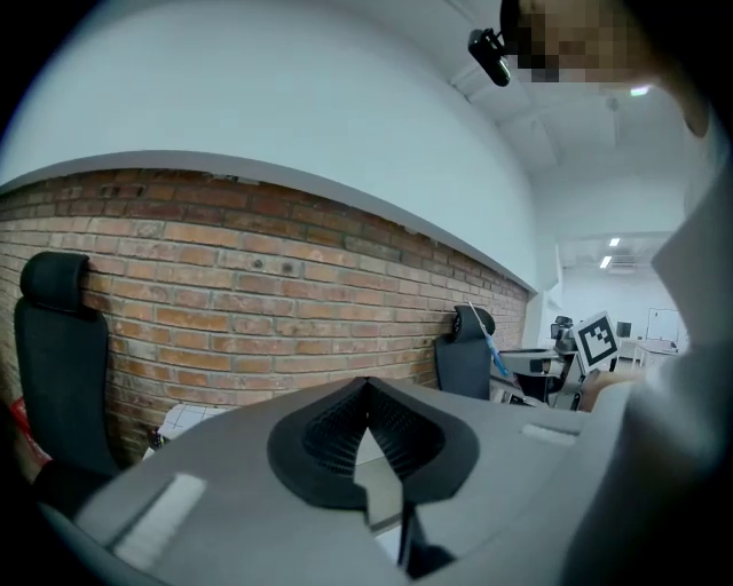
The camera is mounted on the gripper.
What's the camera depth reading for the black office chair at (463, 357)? About 718 millimetres
